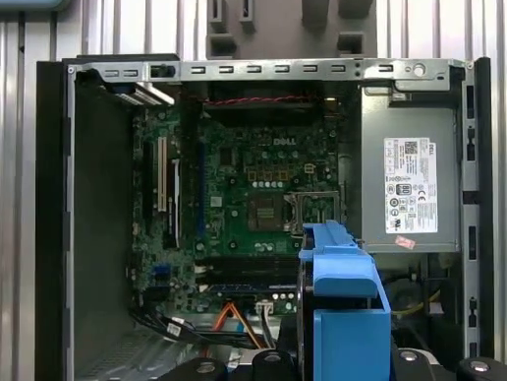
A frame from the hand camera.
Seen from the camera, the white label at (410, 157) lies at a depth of 31.9 cm.
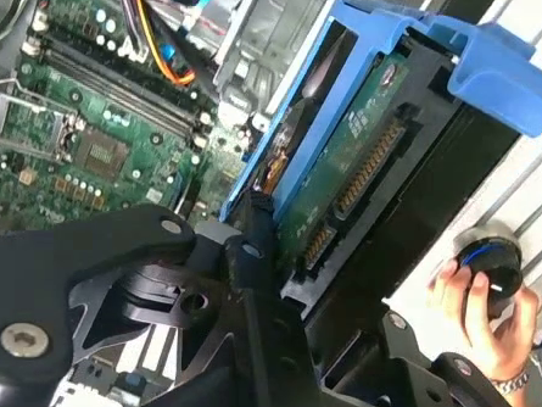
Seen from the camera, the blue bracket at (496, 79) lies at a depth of 9.5 cm.
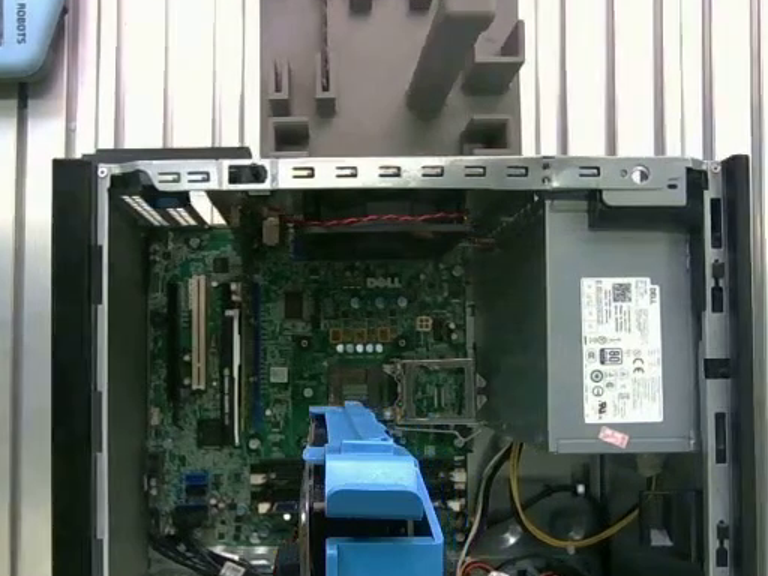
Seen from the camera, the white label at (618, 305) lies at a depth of 31.7 cm.
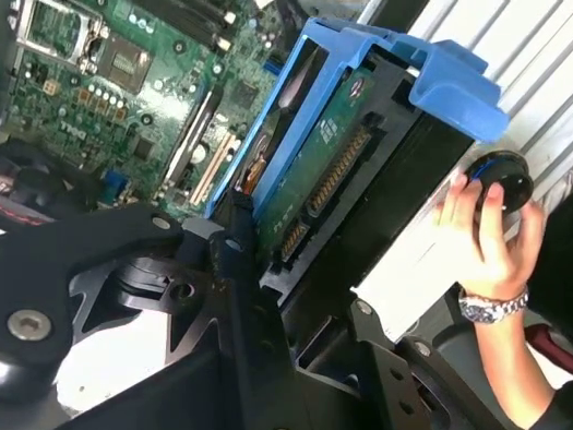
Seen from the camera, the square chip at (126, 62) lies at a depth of 39.6 cm.
